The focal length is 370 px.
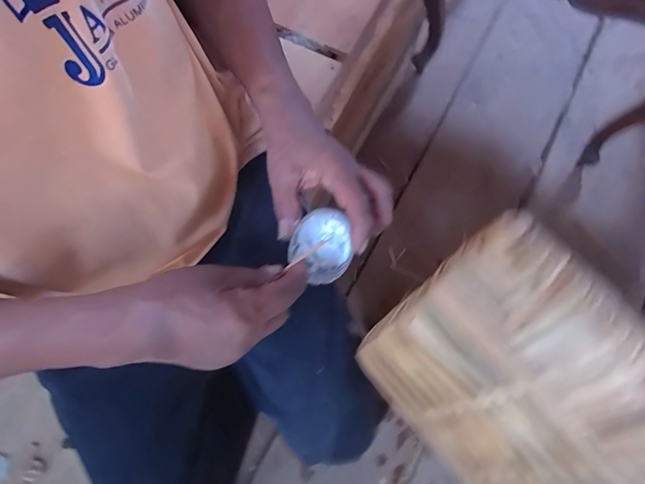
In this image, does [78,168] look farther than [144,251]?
No

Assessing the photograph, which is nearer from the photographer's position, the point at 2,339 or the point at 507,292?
the point at 507,292

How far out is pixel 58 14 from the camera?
196 mm

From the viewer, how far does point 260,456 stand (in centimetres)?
74.5

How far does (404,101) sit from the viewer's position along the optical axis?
103.8 cm

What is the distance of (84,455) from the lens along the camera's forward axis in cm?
39.9

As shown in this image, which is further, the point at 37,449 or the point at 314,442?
the point at 37,449

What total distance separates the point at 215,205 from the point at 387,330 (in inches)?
8.13

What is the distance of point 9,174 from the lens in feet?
0.723

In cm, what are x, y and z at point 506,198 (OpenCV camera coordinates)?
(44.8, -10.5, 89.7)

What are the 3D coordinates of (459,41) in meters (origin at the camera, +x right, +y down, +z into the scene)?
(0.379, -0.553, 1.025)

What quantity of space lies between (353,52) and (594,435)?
0.647 metres

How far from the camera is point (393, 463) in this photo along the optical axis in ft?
2.411

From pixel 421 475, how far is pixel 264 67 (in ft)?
2.540

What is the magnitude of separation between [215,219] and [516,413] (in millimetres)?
284

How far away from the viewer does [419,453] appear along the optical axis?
2.408ft

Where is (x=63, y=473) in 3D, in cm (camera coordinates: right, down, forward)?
(-33.0, 29.5, 46.3)

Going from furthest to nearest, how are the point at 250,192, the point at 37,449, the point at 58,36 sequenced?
the point at 37,449
the point at 250,192
the point at 58,36

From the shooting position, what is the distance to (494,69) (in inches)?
39.58

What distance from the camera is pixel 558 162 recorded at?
3.123 ft

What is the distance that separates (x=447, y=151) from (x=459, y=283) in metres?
0.872

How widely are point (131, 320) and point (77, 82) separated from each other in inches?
5.86

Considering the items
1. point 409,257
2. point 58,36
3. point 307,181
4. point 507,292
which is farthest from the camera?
point 409,257
